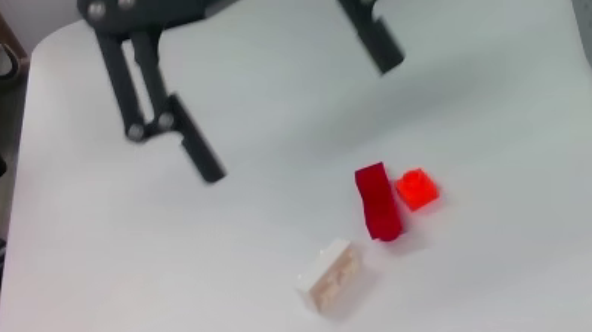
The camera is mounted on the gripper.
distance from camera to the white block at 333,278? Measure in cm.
40.6 cm.
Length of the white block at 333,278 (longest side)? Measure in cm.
3.4 cm.
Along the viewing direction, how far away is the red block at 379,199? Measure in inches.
17.0 in.
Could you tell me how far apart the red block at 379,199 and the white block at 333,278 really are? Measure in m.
0.045 m.
